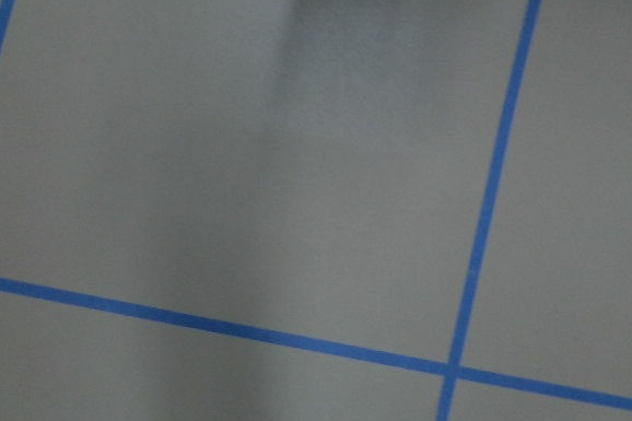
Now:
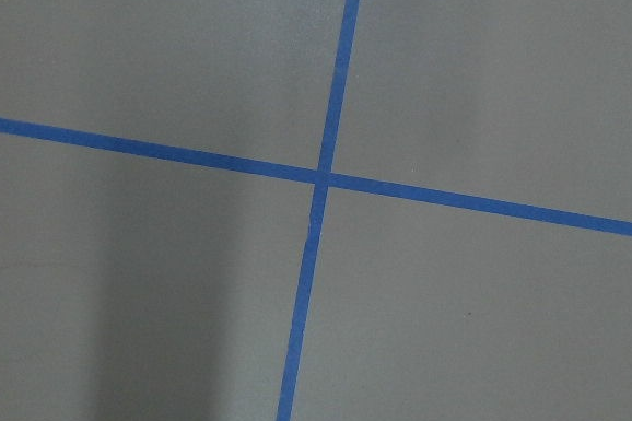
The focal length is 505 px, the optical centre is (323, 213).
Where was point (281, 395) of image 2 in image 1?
out of view
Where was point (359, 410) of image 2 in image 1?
out of view
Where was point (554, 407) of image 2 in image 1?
out of view
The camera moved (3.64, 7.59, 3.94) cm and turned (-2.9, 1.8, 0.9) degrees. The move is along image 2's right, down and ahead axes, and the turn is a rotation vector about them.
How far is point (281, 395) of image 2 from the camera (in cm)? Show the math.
Same point in image 1: out of view, so can't triangulate
Depth ≈ 36.8 cm
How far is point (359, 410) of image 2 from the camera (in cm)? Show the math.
Same point in image 1: out of view, so can't triangulate
Depth ≈ 37.2 cm
